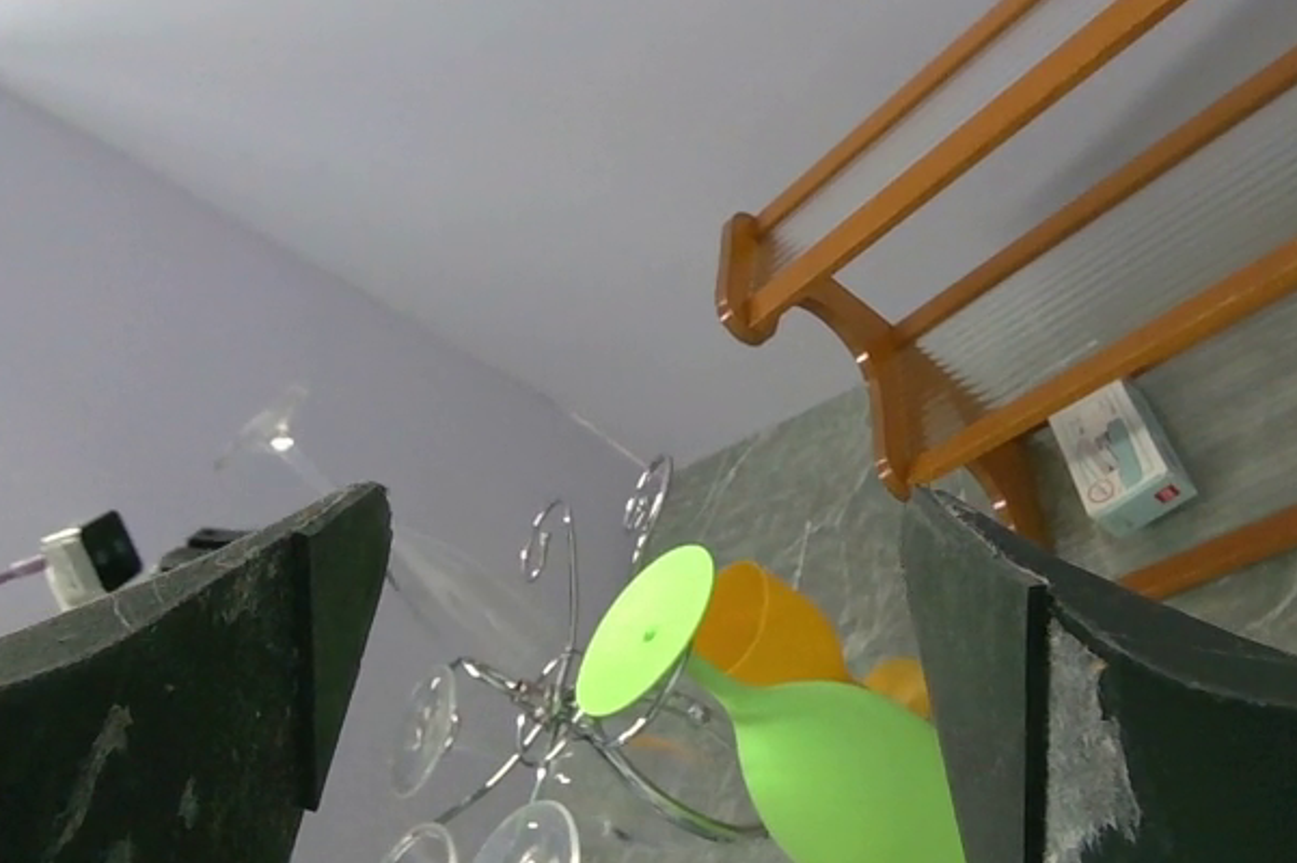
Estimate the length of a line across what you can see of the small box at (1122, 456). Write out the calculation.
Physical span ~ 6.0 cm
Endpoints: (1075, 483), (1164, 434)
Span in pixels = sqrt((1164 - 1075)**2 + (483 - 434)**2) = 102 px
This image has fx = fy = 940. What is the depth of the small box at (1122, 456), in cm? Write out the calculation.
Depth = focal length * physical span / span in pixels = 940 * 6.0 / 102 = 55.3 cm
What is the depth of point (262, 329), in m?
0.96
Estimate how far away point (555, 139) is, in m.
0.79
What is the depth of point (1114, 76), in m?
0.62
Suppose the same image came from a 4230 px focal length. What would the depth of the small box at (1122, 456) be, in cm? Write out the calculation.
Depth = focal length * physical span / span in pixels = 4230 * 6.0 / 102 = 248.8 cm
